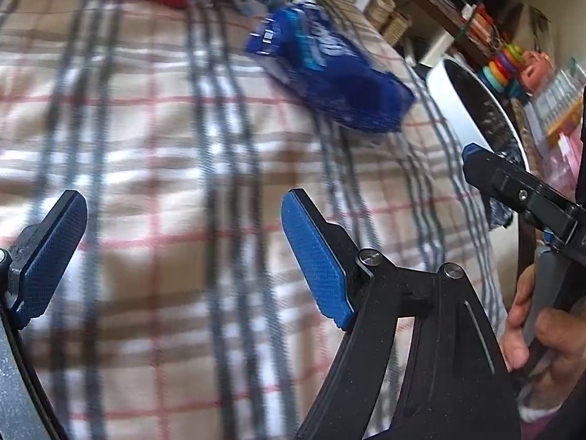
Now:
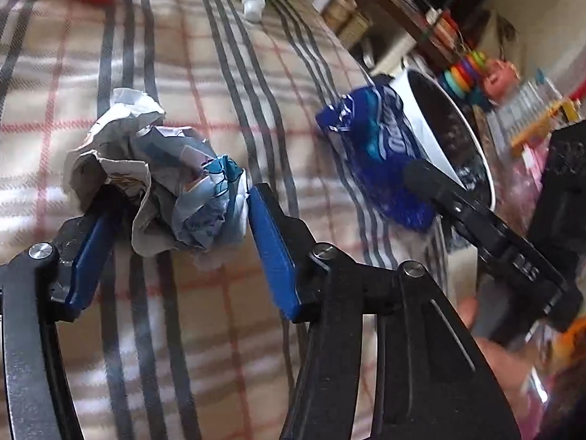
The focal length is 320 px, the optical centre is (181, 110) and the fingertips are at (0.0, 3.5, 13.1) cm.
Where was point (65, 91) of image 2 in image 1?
[161, 74]
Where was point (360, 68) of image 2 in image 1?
[402, 58]
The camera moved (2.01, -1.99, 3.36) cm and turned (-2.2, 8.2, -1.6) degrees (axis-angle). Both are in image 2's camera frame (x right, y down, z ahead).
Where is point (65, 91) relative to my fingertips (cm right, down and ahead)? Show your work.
In image 1: (161, 74)
Lens distortion: too large to triangulate
Depth: about 15.1 cm
Right of the camera: about -5.7 cm
Down from the camera: about -0.9 cm
From the fingertips = (right, down, depth) - fingertips = (-5.7, -0.9, 15.1) - (0.0, 3.5, 13.1) = (-5.7, -4.4, 2.0) cm
Would closing now pinch that exact spot? no
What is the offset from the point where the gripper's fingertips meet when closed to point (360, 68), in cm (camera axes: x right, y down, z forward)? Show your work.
In image 1: (402, 58)
Lens distortion: too large to triangulate
Depth: about 27.5 cm
Right of the camera: about 17.6 cm
Down from the camera: about -4.1 cm
From the fingertips = (right, down, depth) - fingertips = (17.6, -4.1, 27.5) - (0.0, 3.5, 13.1) = (17.6, -7.6, 14.4) cm
Would closing now pinch that exact spot? no
